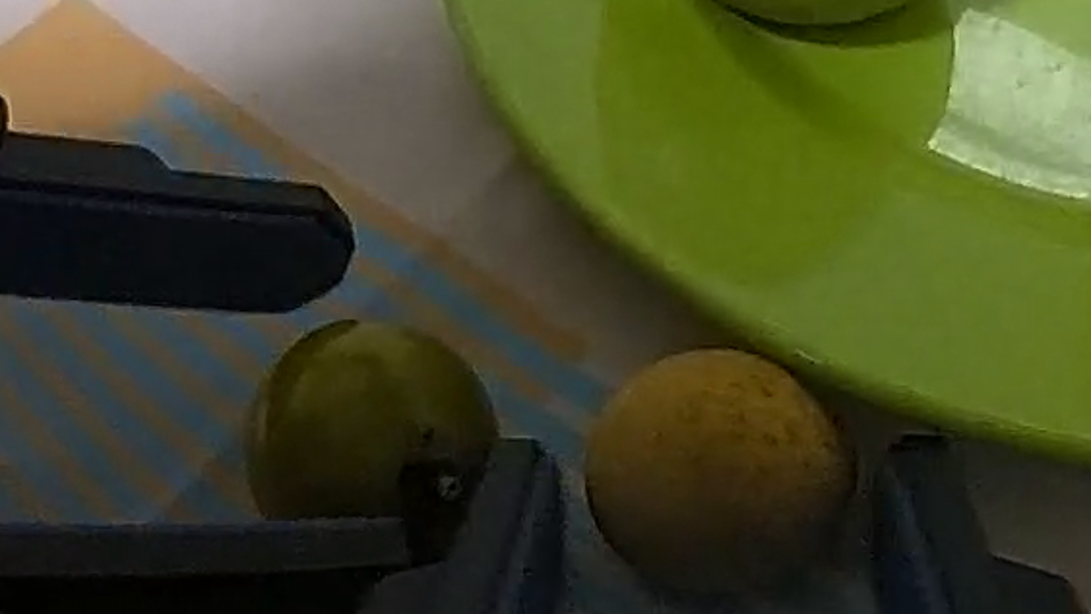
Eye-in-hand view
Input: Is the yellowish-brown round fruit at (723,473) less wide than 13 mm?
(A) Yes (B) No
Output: (B) No
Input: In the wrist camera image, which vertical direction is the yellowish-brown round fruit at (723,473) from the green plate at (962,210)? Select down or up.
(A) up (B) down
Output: (B) down
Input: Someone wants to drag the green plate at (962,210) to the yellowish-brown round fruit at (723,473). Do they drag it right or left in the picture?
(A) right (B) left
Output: (B) left
